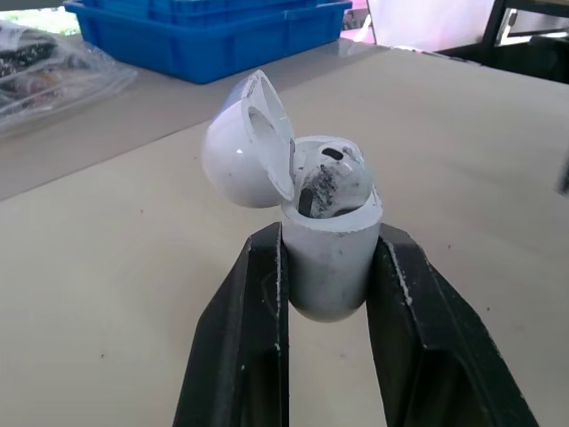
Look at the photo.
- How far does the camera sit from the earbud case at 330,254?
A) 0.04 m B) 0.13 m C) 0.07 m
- C
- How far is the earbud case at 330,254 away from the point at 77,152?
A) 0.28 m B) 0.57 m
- A
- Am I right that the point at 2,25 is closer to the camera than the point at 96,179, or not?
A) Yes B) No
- B
